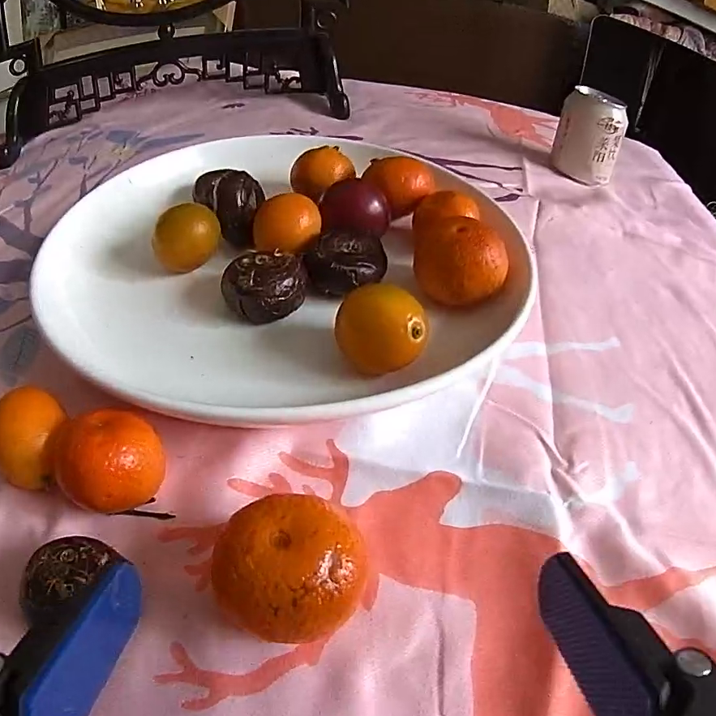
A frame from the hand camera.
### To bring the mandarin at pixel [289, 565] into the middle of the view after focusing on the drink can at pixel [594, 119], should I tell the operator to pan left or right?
left

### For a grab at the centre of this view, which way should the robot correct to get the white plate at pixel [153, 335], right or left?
left

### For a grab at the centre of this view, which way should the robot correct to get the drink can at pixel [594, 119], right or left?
right

